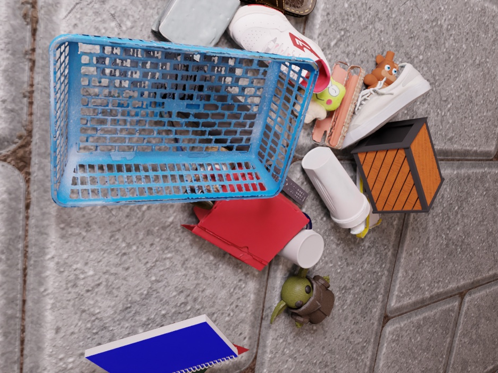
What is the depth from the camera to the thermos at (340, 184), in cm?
111.6
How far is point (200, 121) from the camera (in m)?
0.685
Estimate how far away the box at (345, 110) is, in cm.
105.7
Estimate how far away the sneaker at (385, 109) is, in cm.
108.2
